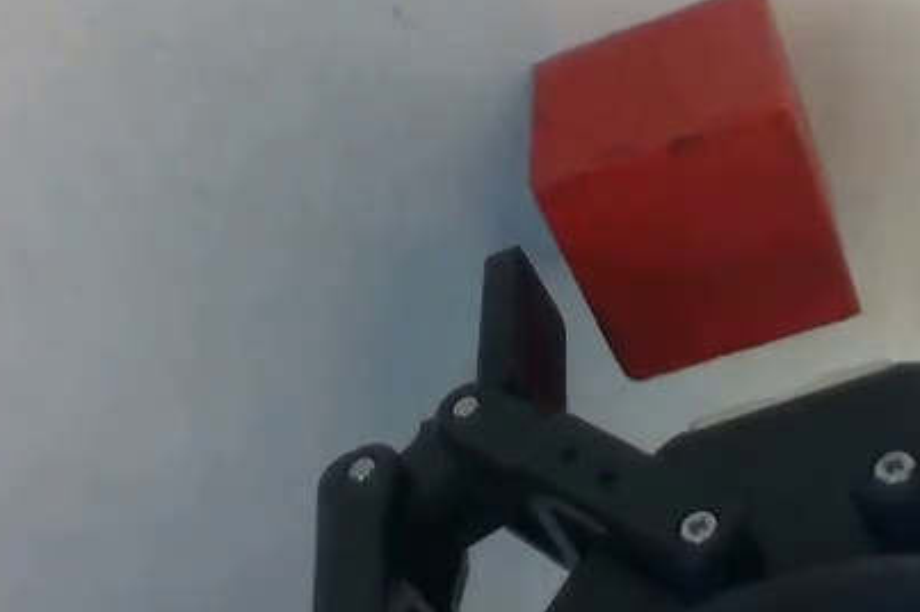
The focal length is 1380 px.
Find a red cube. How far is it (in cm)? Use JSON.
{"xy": [676, 170], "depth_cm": 24.3}
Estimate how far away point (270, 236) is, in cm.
31.1
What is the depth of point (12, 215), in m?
0.309
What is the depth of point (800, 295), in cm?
25.9
